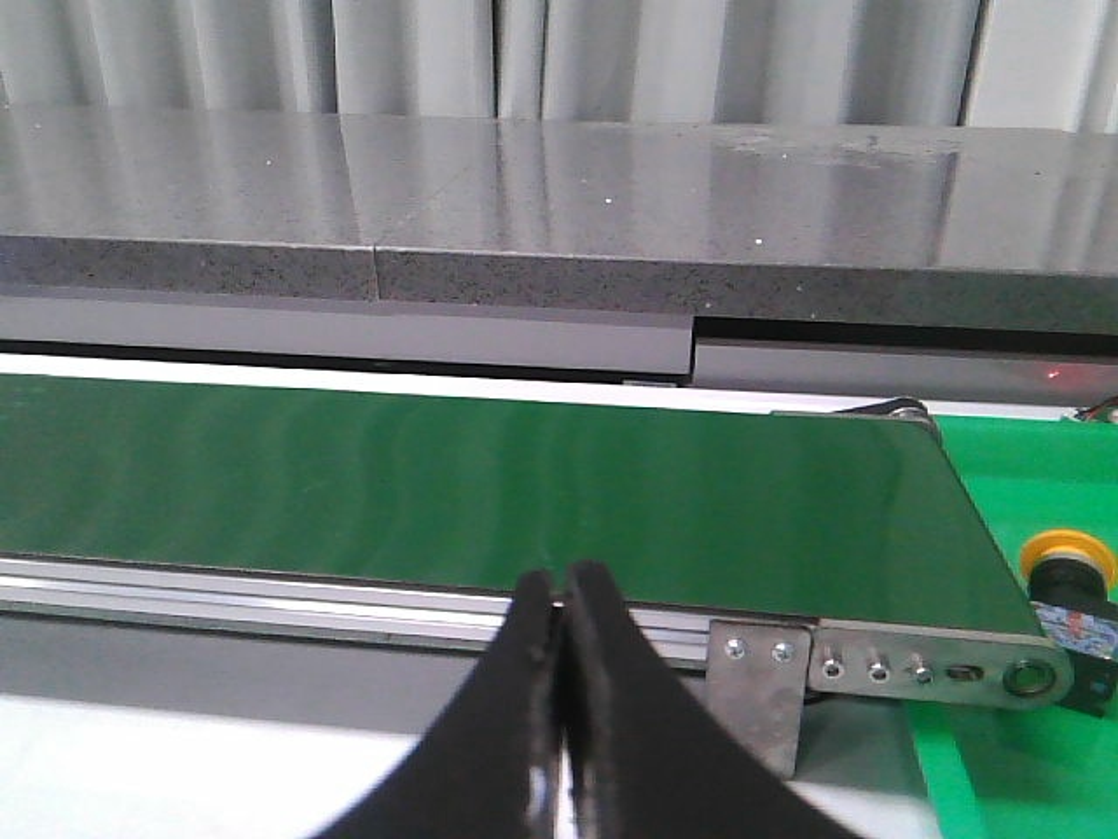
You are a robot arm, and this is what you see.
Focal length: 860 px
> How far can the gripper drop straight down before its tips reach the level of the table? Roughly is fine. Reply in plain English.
I'd estimate 18 centimetres.
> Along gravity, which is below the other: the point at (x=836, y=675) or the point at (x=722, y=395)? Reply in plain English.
The point at (x=722, y=395) is lower.
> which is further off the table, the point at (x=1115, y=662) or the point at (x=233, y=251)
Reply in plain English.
It's the point at (x=233, y=251).
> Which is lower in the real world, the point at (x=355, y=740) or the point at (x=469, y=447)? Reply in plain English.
The point at (x=355, y=740) is lower.
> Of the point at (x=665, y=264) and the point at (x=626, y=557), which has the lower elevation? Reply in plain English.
The point at (x=626, y=557) is lower.
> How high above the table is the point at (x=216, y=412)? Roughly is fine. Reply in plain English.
Its height is 7 centimetres.
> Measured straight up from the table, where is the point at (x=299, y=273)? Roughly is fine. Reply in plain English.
Its height is 8 centimetres.
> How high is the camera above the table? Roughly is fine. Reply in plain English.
It's 26 centimetres up.
